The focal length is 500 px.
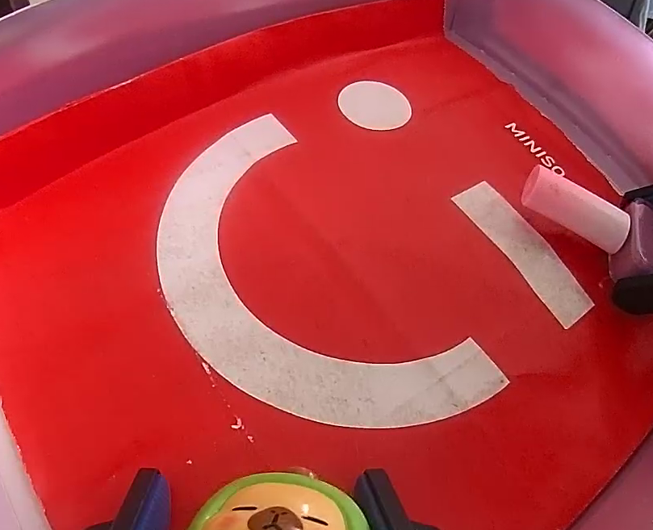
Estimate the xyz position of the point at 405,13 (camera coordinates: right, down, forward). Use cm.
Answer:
(4.2, -12.7, 22.5)

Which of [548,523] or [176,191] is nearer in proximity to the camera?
[548,523]

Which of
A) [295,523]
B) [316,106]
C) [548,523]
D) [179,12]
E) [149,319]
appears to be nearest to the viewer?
[295,523]

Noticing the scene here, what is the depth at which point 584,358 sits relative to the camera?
15.1 centimetres

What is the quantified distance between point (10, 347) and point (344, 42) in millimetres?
187

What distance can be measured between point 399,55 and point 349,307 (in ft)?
0.474

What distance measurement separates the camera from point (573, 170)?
20.4 cm

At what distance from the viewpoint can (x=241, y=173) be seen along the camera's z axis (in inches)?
7.02

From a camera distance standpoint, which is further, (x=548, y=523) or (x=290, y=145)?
(x=290, y=145)

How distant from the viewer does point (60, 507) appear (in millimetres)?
105

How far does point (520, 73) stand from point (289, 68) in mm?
129

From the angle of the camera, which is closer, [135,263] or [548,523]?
[548,523]

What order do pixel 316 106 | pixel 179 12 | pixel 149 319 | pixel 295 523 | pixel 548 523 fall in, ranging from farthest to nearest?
pixel 316 106 → pixel 179 12 → pixel 149 319 → pixel 548 523 → pixel 295 523

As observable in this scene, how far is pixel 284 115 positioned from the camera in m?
0.198

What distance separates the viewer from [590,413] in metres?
0.139

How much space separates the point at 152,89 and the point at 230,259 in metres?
0.075

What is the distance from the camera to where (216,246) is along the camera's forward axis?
0.158 meters

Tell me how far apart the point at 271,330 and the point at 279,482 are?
5.7 centimetres

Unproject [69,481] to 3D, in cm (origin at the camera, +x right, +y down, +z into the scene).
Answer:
(-6.8, 5.6, 11.0)

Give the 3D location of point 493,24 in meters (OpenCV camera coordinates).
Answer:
(0.095, -0.136, 0.244)

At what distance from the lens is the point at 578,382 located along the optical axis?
5.72 inches

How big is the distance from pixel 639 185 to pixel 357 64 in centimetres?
14.8

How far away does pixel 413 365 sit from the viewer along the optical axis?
0.142 m
